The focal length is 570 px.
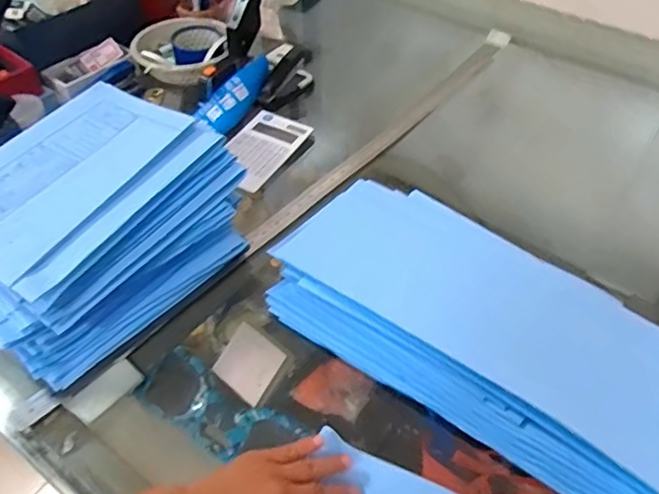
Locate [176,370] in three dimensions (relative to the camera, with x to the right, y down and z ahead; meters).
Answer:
(-0.394, 0.316, 1.519)

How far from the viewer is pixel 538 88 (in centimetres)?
162.7

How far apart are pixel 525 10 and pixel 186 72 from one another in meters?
0.965

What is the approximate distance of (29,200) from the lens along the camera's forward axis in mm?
672

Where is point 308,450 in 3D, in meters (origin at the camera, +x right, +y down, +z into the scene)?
(-0.020, 0.201, 0.580)

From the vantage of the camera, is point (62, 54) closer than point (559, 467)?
No

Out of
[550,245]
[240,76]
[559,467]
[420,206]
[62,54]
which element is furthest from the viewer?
[550,245]

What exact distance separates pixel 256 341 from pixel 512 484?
2.375ft

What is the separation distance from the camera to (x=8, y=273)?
61.5 centimetres

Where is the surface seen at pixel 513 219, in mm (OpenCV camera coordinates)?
(640, -97, 1942)

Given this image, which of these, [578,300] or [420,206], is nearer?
[578,300]

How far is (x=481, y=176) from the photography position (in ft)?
6.196

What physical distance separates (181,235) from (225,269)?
0.101 metres

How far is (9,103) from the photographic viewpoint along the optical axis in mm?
832

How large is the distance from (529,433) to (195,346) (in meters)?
1.191

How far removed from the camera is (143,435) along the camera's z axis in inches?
59.48

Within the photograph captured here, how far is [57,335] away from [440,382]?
0.439m

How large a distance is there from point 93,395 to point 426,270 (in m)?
0.476

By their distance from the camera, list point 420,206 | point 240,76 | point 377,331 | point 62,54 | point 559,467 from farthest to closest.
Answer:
point 62,54
point 240,76
point 420,206
point 377,331
point 559,467

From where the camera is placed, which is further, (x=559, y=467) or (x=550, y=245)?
(x=550, y=245)

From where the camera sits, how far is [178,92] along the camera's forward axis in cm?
107.4

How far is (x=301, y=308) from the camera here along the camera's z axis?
73.0cm

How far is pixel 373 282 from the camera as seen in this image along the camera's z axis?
90.6 centimetres
